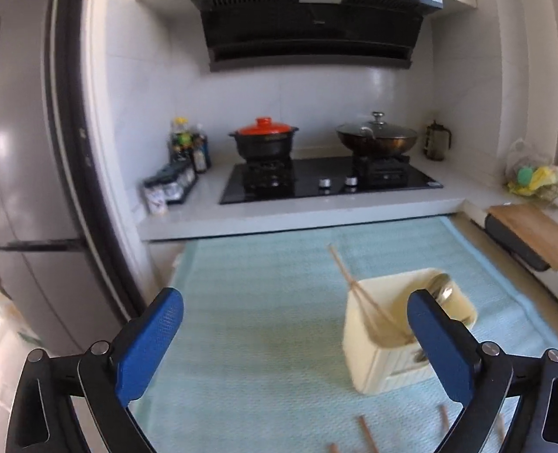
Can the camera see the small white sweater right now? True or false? false
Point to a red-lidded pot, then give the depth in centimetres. column 265, row 139, 84 cm
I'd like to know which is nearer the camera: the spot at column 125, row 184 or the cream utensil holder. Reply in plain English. The cream utensil holder is closer.
